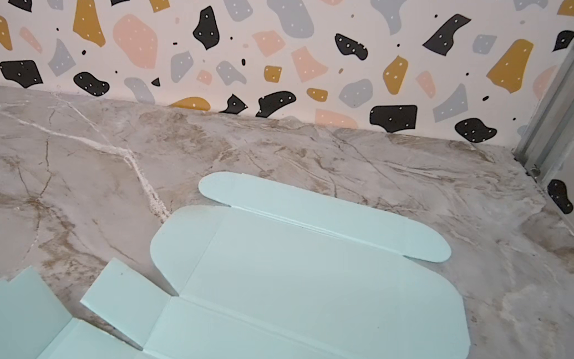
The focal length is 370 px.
Judging by eye, point (195, 135) is 40.5 centimetres from the camera.
The distance between the camera and point (446, 120) comes out to 50.5 centimetres.
As for point (259, 36) and point (409, 203), the farther away is point (259, 36).
The camera depth at point (389, 41) is 46.1 centimetres.
Along the depth axis, point (563, 53) lies beyond point (92, 269) by 23.0 centimetres.
Going straight from point (92, 269) to point (195, 135) covers 19.9 centimetres.
